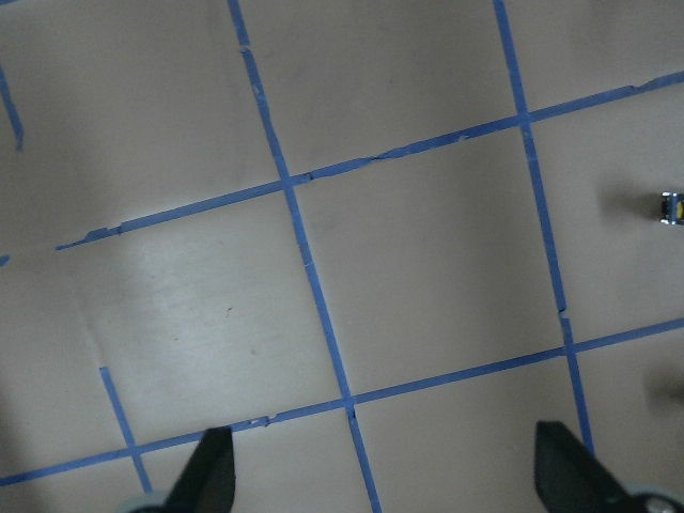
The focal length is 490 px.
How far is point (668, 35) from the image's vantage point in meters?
0.46

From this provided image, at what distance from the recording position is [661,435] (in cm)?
52.9

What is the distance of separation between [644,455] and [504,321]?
8.69 inches

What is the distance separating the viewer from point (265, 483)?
551 mm

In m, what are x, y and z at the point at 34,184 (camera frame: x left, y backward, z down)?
(0.319, -0.499, -0.070)

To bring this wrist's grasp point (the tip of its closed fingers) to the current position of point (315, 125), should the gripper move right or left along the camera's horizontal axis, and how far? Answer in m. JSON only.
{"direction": "left", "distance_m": 0.043}

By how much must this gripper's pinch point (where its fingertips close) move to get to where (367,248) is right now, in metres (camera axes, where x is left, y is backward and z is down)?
(-0.008, -0.343, -0.065)

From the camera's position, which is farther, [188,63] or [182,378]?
[182,378]

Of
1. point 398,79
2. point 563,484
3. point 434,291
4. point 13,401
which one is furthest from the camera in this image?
point 13,401

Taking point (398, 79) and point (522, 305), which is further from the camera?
point (522, 305)

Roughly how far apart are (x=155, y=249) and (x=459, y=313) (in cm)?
32.0

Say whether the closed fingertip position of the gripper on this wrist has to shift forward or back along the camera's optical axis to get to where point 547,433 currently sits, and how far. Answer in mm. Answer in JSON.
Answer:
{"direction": "back", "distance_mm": 22}

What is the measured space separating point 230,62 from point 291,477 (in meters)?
0.44

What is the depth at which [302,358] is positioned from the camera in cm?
52.4

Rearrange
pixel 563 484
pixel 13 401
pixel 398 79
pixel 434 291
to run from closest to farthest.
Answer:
1. pixel 563 484
2. pixel 398 79
3. pixel 434 291
4. pixel 13 401

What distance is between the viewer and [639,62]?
464mm

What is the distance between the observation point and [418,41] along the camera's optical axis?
1.530 ft

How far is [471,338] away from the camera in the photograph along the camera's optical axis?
516 millimetres

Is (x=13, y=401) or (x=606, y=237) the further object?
(x=13, y=401)

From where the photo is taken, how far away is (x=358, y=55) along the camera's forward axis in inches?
18.51

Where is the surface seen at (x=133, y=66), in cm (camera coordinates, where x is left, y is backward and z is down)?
(20.9, -47.7, -18.0)

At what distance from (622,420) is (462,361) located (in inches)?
7.31

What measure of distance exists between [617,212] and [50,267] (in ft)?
1.91

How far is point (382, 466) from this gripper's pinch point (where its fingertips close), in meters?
0.42

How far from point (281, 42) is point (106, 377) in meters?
0.40

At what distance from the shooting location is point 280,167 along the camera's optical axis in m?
0.49

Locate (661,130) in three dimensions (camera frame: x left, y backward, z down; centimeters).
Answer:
(-30.1, -47.4, -11.8)
